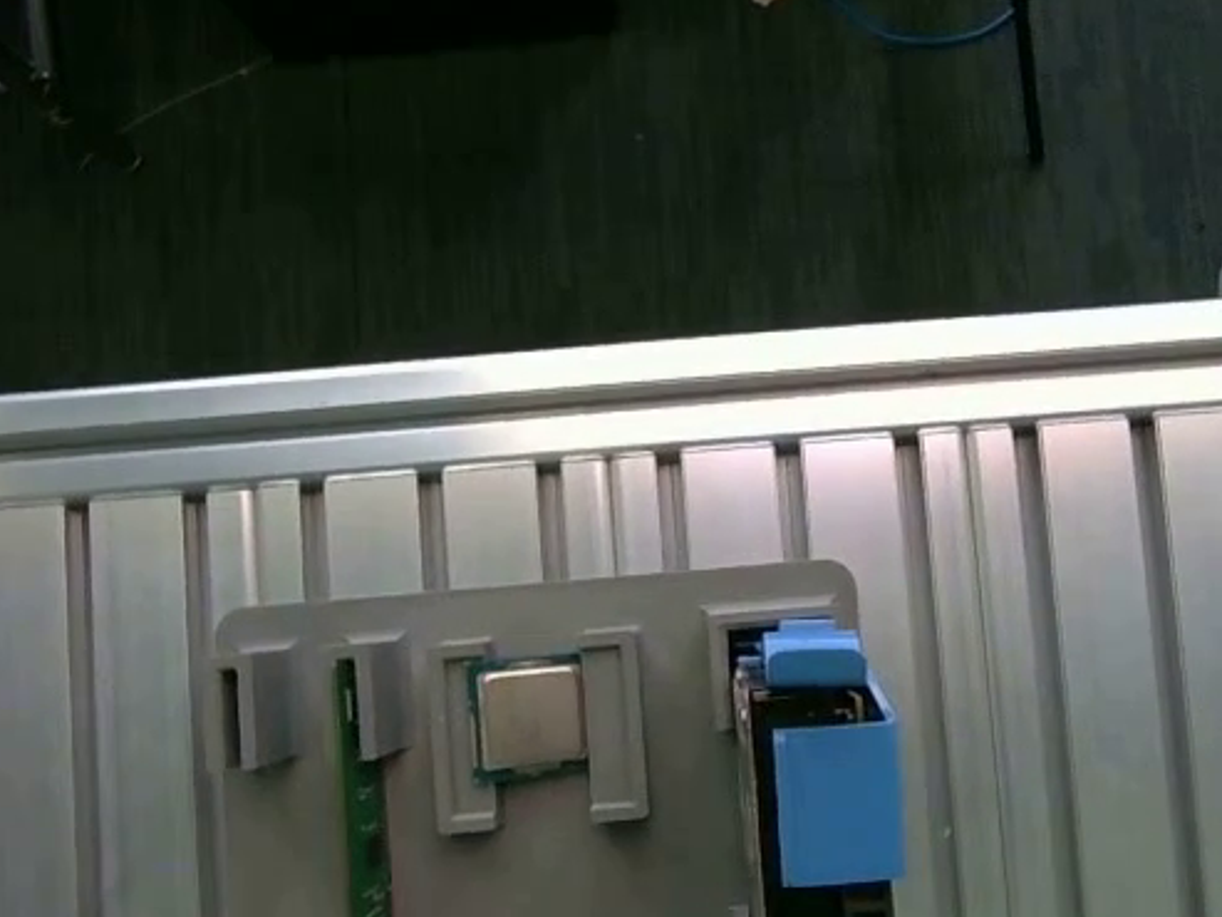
Q1. A person stands in front of the camera, facing it. Which of their hands, right or left, is nearer to the disk?
A1. left

Q2. Of the two upright gridlines in a rule-of-thirds overlay, which one, right or left, is closer to the disk?
A2. right

